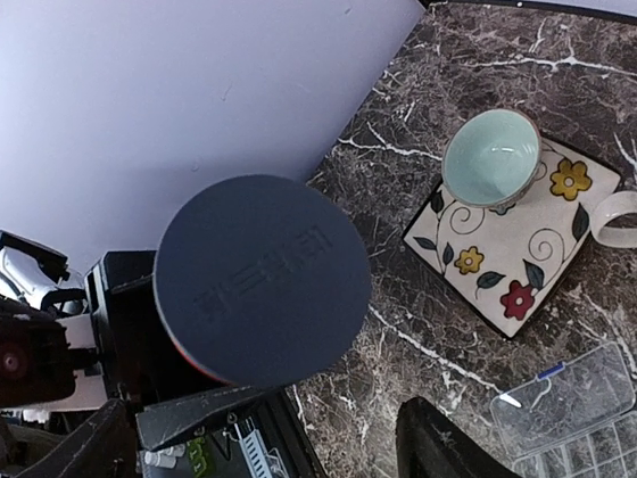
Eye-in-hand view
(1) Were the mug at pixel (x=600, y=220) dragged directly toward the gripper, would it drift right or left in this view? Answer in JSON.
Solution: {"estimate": "left"}
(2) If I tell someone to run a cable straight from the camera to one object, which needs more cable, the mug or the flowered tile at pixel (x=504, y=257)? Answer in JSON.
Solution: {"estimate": "the flowered tile"}
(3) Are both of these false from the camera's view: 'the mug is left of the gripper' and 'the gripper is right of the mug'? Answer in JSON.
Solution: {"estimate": "yes"}
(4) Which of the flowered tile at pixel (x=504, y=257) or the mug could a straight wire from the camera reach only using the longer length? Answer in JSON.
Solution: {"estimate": "the flowered tile"}
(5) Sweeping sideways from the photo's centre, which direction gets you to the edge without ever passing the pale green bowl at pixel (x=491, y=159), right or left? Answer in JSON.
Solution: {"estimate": "left"}
